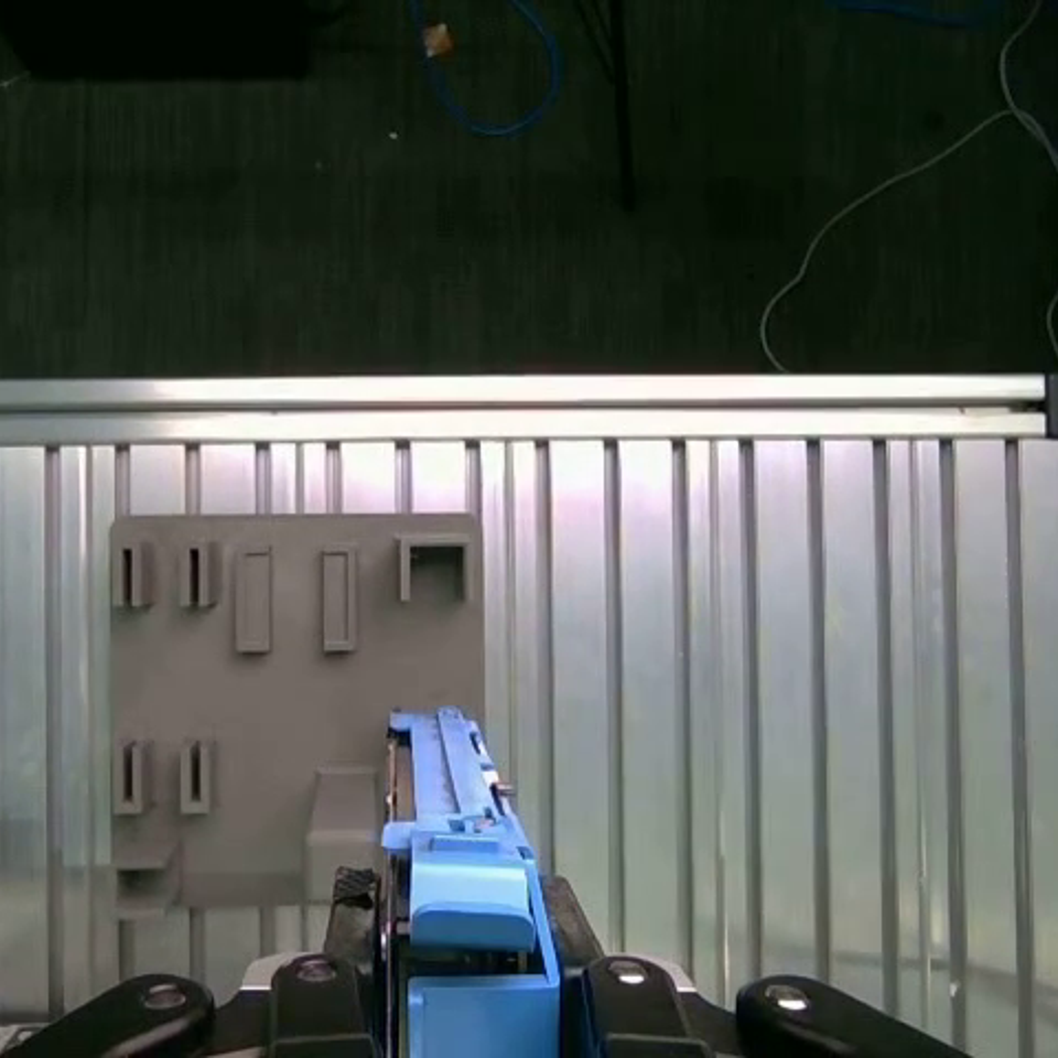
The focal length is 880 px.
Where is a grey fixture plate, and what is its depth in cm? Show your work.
Location: (289, 662)
Edge pixels: (295, 517), (298, 903)
Apparent span = √((298 − 295)² + (903 − 517)²) = 386 px
Real span ≈ 21.5 cm
Depth = focal length × real span / apparent span = 880 × 21.5 / 386 = 49.0 cm
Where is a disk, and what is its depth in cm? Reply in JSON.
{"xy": [441, 794], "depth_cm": 17.2}
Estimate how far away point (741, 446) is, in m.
0.507
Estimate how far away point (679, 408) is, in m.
0.503
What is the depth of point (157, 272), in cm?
131.3
